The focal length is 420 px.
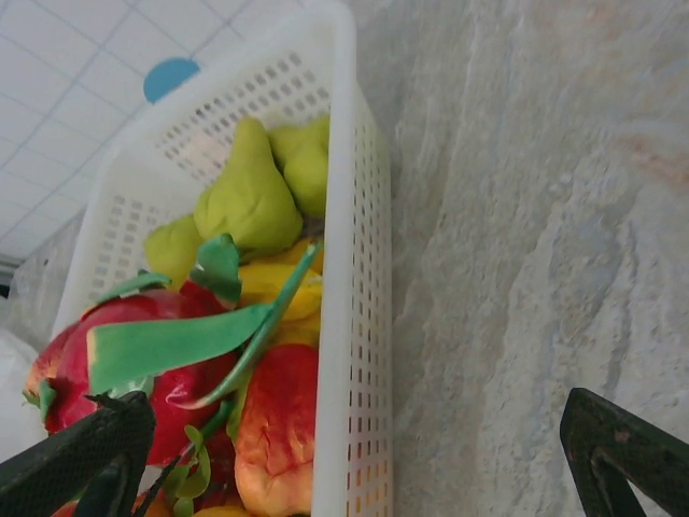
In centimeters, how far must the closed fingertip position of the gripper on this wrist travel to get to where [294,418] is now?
9.5

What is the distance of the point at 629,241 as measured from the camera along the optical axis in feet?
0.657

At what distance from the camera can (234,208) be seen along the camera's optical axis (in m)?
0.241

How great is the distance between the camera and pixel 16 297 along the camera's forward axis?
0.722 metres

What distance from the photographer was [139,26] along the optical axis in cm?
44.9

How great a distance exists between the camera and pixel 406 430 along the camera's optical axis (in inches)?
9.34

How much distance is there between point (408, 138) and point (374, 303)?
138mm

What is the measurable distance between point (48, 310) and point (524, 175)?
2.191 ft

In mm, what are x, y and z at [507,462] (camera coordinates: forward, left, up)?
(202, -77, -99)

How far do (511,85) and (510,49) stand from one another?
29 mm

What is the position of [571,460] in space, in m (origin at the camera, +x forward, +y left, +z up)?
(0.091, -0.049, -0.044)

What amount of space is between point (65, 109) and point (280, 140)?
423 millimetres

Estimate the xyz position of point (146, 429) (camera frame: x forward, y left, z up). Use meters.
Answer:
(0.094, 0.045, -0.038)

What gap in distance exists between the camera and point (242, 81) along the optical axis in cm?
27.8

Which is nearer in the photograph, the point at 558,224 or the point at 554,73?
the point at 558,224

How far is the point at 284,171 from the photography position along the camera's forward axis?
0.262 meters

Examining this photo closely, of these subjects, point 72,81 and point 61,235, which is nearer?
point 72,81

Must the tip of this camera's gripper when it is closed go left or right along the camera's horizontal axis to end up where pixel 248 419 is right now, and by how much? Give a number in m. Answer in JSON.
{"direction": "left", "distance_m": 0.046}

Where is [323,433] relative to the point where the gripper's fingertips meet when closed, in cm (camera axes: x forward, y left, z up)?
(5.0, 1.1, -2.6)

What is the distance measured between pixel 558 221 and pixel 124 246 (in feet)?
1.044

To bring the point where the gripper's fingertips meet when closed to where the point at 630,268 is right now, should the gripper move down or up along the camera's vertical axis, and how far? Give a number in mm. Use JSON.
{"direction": "up", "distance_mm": 30}

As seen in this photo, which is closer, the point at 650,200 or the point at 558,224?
the point at 650,200

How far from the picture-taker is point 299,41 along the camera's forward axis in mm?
244

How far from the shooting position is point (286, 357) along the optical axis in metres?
0.203

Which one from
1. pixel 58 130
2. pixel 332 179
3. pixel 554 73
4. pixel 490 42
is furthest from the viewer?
pixel 58 130

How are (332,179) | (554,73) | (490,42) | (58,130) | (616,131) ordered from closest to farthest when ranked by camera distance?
(332,179) < (616,131) < (554,73) < (490,42) < (58,130)

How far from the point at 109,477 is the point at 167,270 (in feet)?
0.802
